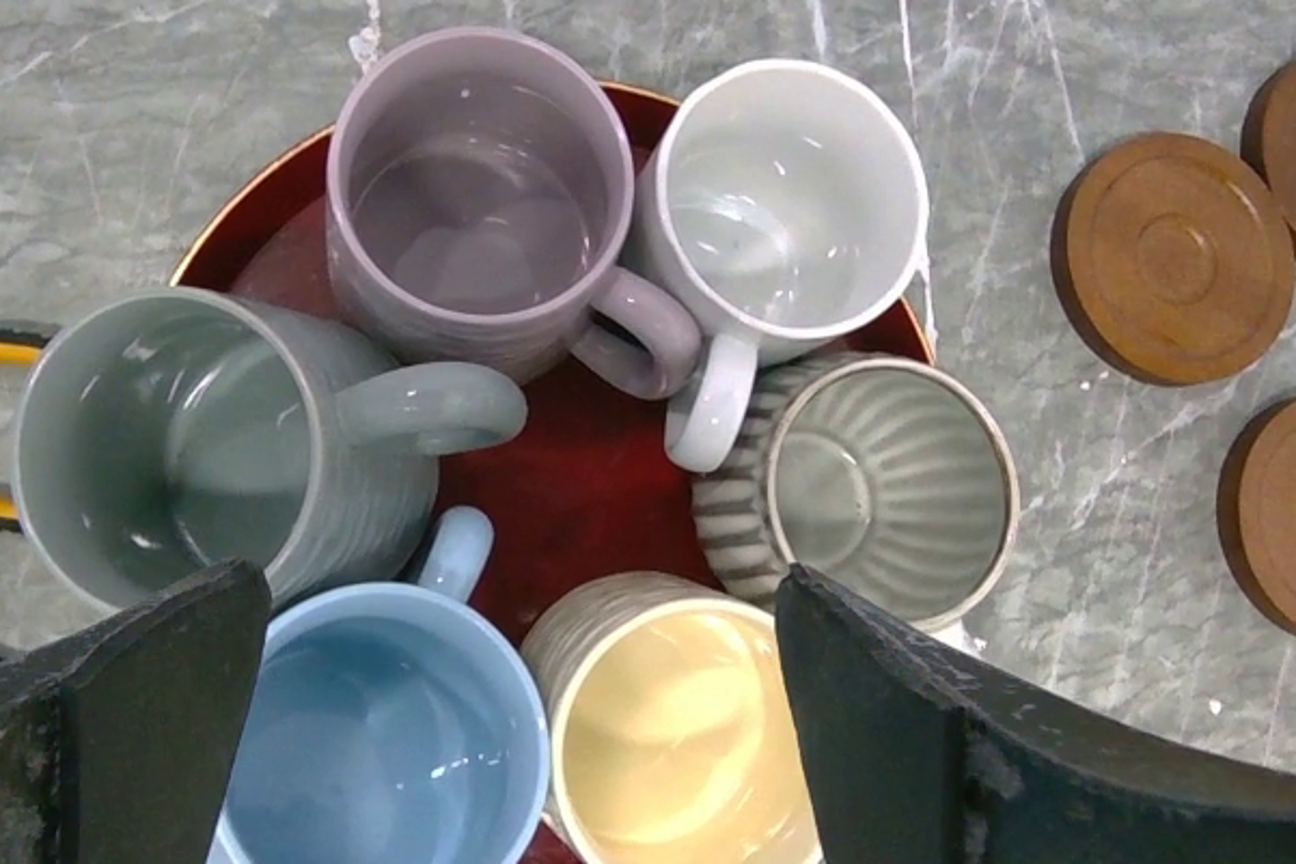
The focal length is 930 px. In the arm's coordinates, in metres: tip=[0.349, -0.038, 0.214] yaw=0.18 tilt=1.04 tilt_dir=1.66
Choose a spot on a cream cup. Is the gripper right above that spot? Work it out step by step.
Cream cup: at (680, 796)
Spot straight below the gripper: (465, 590)
Error right in the picture: about 0.074 m
Error up in the picture: about -0.065 m
Picture right, in the arm's axes = (cos(yaw), sin(yaw)) = (cos(0.18), sin(0.18)) = (0.984, 0.179)
Picture up, in the arm's axes = (-sin(yaw), cos(yaw)) = (-0.179, 0.984)
Move = error right * picture right + error up * picture up = 0.074 * (0.984, 0.179) + (-0.065) * (-0.179, 0.984) = (0.084, -0.051) m
Goal = tip + move = (0.349, -0.038) + (0.084, -0.051) = (0.433, -0.089) m
Length of the move = sqrt(0.084^2 + (-0.051)^2) = 0.098 m
Lined up (within 0.02 m)? 0.098 >= 0.02, so no
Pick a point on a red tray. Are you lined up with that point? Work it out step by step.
Red tray: at (578, 490)
Spot straight below the gripper: (465, 590)
Error right in the picture: about 0.046 m
Error up in the picture: about 0.040 m
Picture right, in the arm's axes = (cos(yaw), sin(yaw)) = (cos(0.18), sin(0.18)) = (0.984, 0.179)
Picture up, in the arm's axes = (-sin(yaw), cos(yaw)) = (-0.179, 0.984)
Move = error right * picture right + error up * picture up = 0.046 * (0.984, 0.179) + 0.040 * (-0.179, 0.984) = (0.038, 0.048) m
Goal = tip + move = (0.349, -0.038) + (0.038, 0.048) = (0.387, 0.010) m
Length of the move = sqrt(0.038^2 + 0.048^2) = 0.061 m
Lined up (within 0.02 m)? 0.061 >= 0.02, so no
